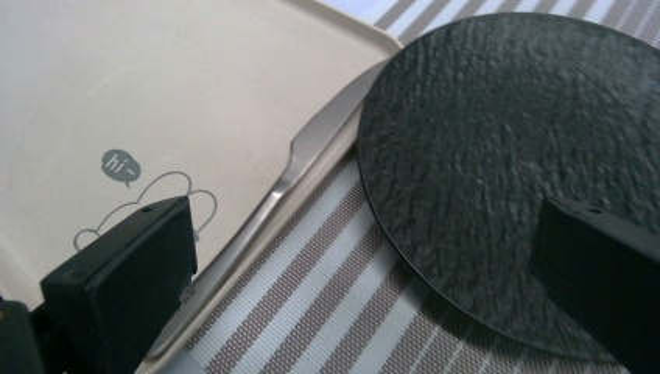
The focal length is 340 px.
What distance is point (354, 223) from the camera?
19.2 centimetres

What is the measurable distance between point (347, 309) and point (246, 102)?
149mm

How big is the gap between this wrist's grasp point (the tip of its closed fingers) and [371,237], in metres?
0.080

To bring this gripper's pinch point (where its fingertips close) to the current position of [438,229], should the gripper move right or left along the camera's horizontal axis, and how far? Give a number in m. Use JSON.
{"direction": "right", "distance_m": 0.047}

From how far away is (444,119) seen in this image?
0.203 metres

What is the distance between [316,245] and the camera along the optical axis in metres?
0.188

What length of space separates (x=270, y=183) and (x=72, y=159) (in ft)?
0.434

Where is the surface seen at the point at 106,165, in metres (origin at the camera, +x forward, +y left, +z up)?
(0.214, 0.142, 0.014)

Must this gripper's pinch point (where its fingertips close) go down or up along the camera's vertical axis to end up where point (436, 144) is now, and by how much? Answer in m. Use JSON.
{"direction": "up", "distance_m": 0.034}

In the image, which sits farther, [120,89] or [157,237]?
[120,89]

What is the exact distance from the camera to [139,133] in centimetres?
22.4

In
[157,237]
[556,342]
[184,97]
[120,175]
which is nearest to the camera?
[157,237]

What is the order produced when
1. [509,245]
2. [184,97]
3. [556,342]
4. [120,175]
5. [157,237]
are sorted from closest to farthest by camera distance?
[157,237] → [556,342] → [509,245] → [120,175] → [184,97]

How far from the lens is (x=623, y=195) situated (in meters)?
0.181

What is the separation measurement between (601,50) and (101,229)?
325 mm

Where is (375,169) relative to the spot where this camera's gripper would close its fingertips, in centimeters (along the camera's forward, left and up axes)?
(7.0, -1.6, 1.8)

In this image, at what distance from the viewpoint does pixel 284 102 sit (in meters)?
0.229

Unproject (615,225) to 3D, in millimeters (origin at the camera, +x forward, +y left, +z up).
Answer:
(72, -61, -8)

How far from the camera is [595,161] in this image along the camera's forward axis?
7.50 inches

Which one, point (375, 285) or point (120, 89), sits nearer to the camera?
point (375, 285)

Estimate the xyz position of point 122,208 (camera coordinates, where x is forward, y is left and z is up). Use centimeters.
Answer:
(20.1, 12.4, -1.2)

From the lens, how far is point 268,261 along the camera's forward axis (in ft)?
0.609

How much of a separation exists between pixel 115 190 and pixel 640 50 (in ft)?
1.095

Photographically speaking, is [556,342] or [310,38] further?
[310,38]

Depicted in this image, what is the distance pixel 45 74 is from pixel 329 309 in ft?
0.878

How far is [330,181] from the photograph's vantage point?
0.203 m

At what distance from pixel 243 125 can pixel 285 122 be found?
0.028 metres
